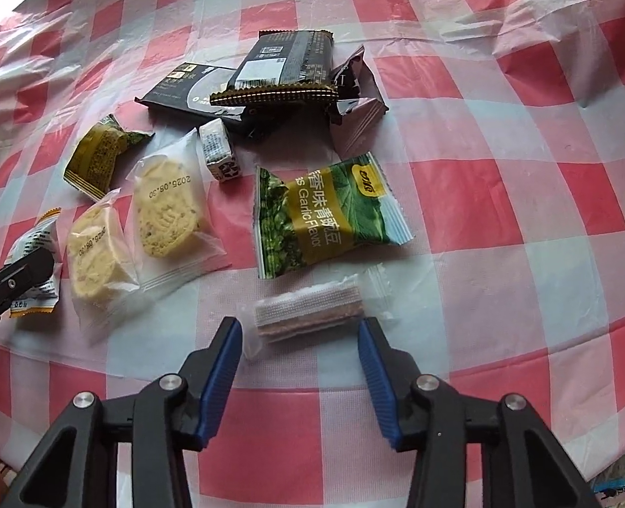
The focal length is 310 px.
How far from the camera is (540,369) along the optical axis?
110mm

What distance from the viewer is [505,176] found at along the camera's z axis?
15.1cm

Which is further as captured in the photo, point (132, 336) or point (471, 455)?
point (132, 336)

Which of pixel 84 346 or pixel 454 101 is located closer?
pixel 84 346

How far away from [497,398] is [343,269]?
0.10m

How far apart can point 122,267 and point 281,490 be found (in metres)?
0.13

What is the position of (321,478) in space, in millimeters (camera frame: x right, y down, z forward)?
(5, 95, 104)

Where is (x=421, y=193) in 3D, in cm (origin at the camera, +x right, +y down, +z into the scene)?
(5.7, -3.1, 15.1)

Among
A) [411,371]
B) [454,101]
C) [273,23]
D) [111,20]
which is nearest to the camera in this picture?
[411,371]

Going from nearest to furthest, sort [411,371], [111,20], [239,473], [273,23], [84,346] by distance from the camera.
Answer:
[411,371] < [239,473] < [84,346] < [273,23] < [111,20]

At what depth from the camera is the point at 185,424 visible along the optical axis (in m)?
0.06

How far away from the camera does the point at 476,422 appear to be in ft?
0.21

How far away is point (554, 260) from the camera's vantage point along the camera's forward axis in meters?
0.13

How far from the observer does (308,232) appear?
0.13 m

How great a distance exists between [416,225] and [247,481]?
14.3cm

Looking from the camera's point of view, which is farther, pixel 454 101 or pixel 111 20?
pixel 111 20

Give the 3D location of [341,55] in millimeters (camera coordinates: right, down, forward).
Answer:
(24, -155, 203)

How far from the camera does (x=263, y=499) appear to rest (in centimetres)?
10.1

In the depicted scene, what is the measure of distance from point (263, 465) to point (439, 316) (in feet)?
0.33

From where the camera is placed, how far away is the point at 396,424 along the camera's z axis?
7.0 centimetres

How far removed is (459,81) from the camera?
18.3cm

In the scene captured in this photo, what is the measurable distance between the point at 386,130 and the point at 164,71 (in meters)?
0.21

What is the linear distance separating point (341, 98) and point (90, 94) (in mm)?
280
